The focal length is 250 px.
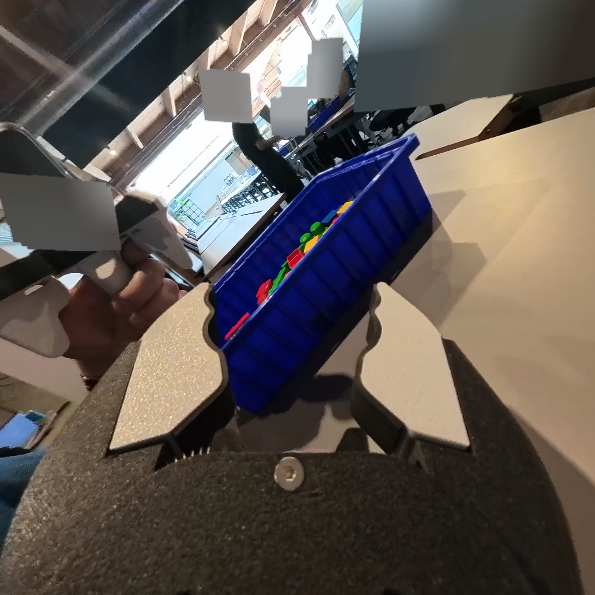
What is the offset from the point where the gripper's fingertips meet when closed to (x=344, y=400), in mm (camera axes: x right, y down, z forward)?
(50, 112, 107)

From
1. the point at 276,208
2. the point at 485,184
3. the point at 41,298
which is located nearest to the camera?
the point at 41,298

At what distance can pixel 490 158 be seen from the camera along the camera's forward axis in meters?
0.347

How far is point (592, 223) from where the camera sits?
0.202 meters

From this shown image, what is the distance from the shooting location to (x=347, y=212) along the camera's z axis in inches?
11.47

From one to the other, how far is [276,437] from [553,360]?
0.822ft

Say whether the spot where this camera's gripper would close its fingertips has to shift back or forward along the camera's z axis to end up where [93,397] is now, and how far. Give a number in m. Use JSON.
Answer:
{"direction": "back", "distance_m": 0.076}

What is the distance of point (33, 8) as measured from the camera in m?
2.274

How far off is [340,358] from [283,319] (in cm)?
8.1

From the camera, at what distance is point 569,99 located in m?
0.452

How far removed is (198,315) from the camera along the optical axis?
0.099 m

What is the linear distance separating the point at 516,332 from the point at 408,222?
0.208m

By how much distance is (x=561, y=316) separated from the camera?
0.576 ft

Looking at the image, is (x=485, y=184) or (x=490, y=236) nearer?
(x=490, y=236)

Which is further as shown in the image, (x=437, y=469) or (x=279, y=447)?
(x=279, y=447)

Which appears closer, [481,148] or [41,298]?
[41,298]

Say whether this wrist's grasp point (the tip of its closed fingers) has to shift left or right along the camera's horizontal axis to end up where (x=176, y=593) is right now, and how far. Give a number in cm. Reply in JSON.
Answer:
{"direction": "left", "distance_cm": 1.6}

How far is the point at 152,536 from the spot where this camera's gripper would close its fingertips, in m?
0.115

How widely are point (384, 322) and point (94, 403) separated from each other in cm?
9.4

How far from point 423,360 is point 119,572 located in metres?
0.082

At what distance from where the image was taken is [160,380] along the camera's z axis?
7.3cm

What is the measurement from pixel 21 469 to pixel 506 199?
64.5 centimetres

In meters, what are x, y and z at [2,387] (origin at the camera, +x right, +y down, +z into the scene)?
(-5.596, 1.701, 4.733)

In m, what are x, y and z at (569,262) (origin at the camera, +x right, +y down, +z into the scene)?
(0.213, -0.027, 0.195)

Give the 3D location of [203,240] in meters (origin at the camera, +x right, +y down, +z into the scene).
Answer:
(-1.477, -0.906, 3.933)

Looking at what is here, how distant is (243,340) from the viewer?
28.2 cm

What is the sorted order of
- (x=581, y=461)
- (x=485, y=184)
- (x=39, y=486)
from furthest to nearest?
(x=485, y=184) > (x=581, y=461) > (x=39, y=486)
